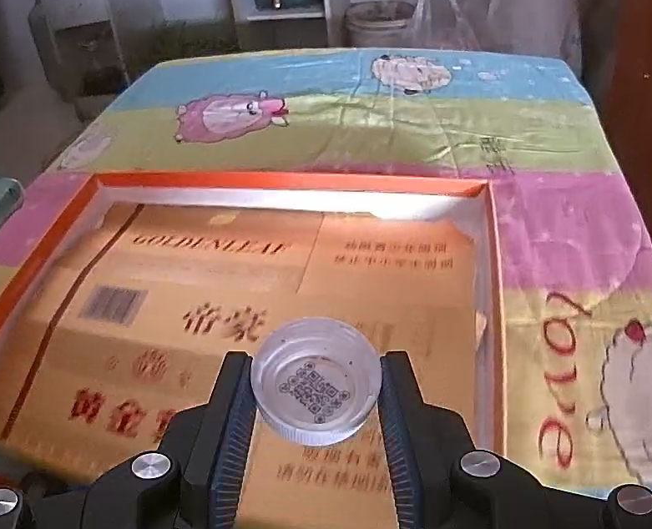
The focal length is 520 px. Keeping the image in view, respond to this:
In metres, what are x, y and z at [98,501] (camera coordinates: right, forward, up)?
(-0.036, 0.071, -0.039)

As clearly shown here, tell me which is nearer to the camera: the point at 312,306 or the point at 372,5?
the point at 312,306

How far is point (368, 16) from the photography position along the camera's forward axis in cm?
173.2

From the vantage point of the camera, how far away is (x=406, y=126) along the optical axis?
441 millimetres

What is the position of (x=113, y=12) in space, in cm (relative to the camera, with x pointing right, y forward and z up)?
(-79.9, 165.3, 93.6)

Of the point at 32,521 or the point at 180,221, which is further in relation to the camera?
the point at 180,221

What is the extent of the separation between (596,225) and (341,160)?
0.205m

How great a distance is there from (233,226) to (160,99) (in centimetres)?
27.9

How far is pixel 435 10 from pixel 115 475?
1.316 meters

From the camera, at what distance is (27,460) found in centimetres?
22.3

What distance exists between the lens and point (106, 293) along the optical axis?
1.023 feet

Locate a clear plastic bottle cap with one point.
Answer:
(315,382)

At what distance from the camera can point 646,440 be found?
0.213 meters

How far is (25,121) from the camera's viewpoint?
2.120m

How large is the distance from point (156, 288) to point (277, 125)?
0.217 meters

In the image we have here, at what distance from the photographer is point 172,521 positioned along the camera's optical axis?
0.074 metres

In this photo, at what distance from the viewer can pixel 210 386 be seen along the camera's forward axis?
0.858 ft

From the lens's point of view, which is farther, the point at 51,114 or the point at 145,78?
the point at 51,114
